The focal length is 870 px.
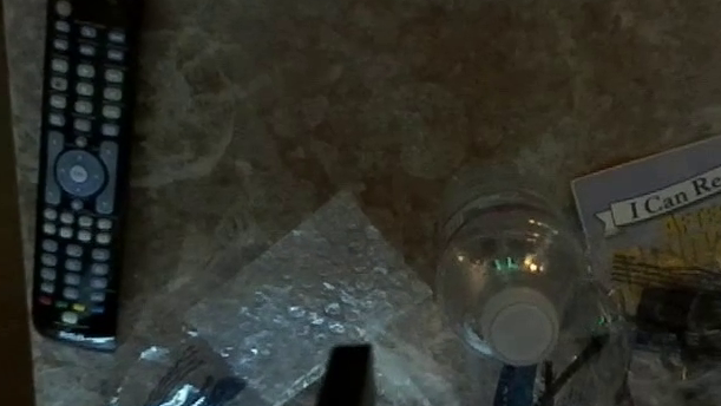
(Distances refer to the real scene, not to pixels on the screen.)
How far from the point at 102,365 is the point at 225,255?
0.110 metres

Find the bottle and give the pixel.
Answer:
(503,246)

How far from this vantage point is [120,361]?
0.550 metres

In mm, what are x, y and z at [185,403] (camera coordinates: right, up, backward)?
(-104, -121, -526)

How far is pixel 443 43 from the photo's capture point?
48.5 centimetres

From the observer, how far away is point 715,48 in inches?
18.45

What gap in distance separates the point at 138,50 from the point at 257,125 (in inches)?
3.01

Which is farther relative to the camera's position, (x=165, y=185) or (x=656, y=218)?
(x=165, y=185)

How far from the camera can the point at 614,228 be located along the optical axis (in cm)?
49.1

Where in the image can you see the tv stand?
(336, 31)

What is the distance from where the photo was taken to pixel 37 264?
1.699 feet

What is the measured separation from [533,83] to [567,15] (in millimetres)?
40

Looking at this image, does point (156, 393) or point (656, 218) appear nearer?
point (656, 218)

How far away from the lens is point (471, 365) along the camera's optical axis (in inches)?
19.38

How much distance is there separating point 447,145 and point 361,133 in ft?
0.163

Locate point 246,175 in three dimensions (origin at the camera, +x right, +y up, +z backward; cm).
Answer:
(-6.5, 1.5, -51.4)

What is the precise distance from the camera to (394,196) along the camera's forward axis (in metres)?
0.505

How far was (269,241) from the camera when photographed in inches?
20.48
